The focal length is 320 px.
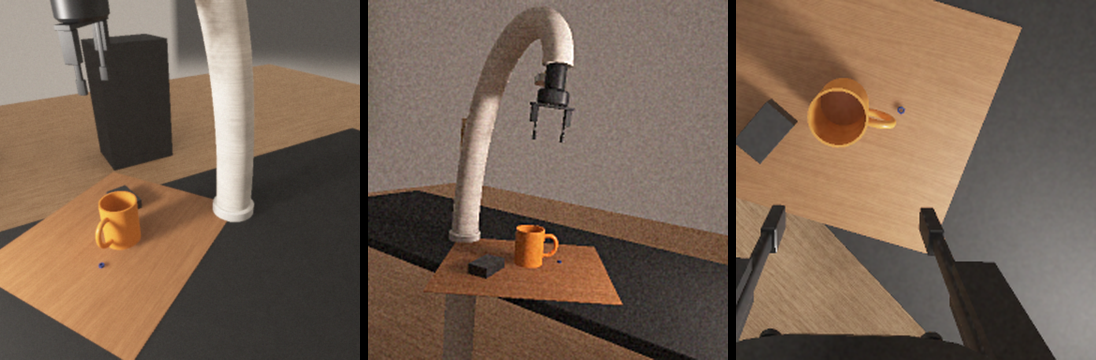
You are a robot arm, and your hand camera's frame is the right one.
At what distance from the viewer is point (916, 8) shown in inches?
15.68

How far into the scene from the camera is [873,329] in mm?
1765

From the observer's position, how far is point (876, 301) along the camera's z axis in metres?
1.698

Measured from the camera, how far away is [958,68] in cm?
44.0

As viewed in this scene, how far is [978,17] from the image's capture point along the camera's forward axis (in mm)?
415

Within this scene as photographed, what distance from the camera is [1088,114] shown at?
496 millimetres

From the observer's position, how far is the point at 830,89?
0.343 m

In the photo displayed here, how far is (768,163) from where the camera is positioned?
461 millimetres

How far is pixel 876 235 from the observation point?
1.761 ft
